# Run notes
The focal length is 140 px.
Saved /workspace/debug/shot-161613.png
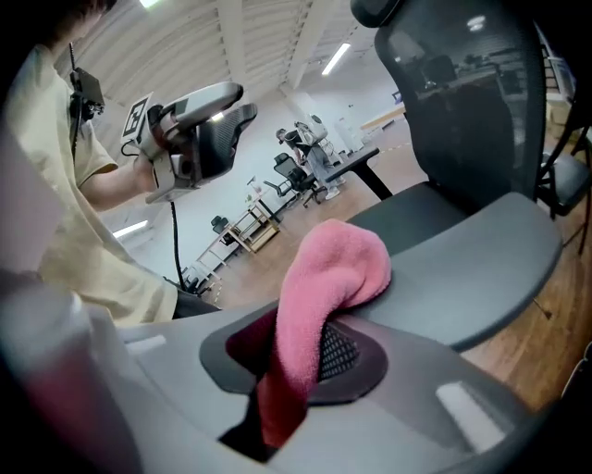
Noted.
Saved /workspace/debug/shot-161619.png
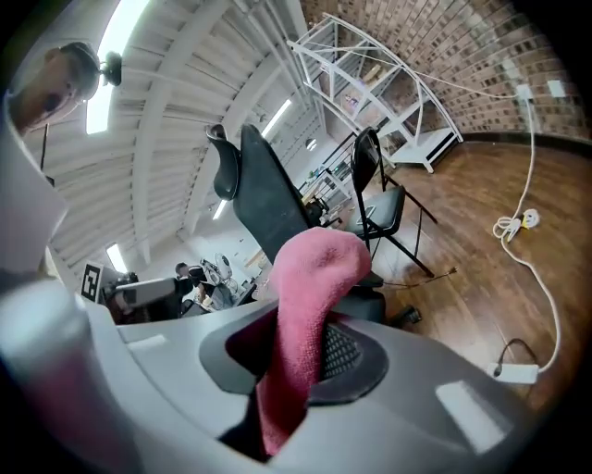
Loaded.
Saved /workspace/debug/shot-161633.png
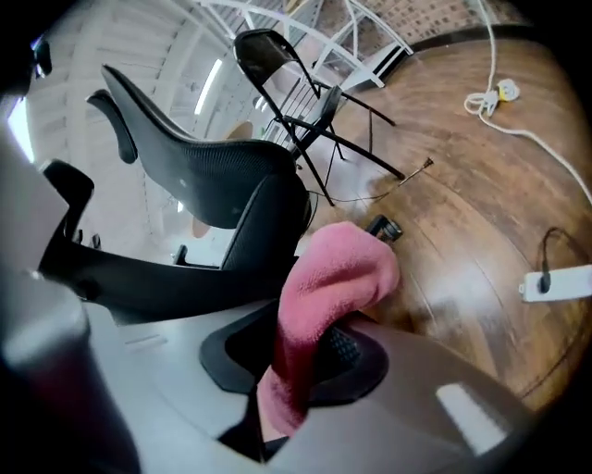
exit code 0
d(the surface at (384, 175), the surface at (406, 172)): 0.11 m.
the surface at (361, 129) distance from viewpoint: 0.88 m.
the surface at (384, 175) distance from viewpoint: 0.54 m.
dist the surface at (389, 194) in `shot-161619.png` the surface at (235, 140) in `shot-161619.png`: 3.76 m.
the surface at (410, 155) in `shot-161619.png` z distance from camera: 1.29 m.
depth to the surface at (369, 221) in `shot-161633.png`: 0.54 m.
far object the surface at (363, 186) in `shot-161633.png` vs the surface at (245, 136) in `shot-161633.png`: The surface at (245, 136) in `shot-161633.png`.
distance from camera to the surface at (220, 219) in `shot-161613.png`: 3.78 m.
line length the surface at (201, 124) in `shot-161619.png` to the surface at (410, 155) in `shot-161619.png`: 3.25 m.
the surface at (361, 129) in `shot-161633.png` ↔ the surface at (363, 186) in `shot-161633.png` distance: 0.63 m.
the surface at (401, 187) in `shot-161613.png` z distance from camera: 1.17 m.
